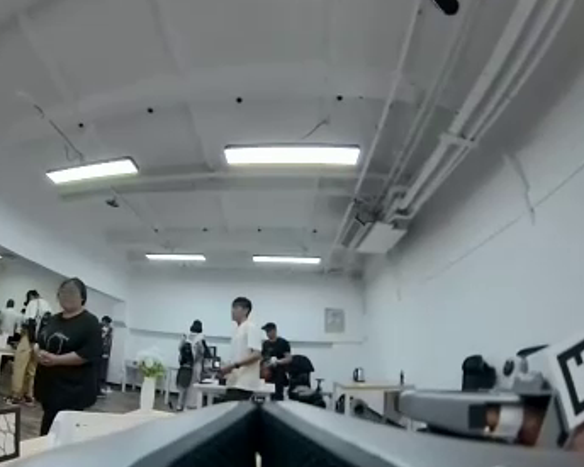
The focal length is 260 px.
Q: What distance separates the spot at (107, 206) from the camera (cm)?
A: It's 393.2 centimetres away.
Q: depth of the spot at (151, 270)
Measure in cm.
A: Around 533.8 centimetres.
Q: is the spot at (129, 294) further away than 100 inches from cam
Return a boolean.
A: true
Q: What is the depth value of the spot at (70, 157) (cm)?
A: Approximately 285.4 centimetres.
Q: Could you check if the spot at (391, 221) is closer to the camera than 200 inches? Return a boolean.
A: true
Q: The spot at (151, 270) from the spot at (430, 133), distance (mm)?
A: Roughly 5808 millimetres.
